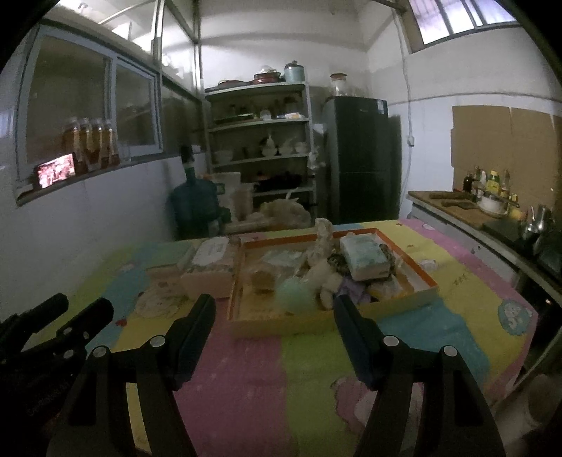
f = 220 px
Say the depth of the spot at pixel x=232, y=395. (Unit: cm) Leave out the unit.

18.2

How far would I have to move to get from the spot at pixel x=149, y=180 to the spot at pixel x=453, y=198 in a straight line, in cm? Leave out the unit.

165.0

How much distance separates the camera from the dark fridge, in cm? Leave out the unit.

180.2

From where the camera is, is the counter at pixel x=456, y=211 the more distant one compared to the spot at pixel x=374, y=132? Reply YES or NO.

NO

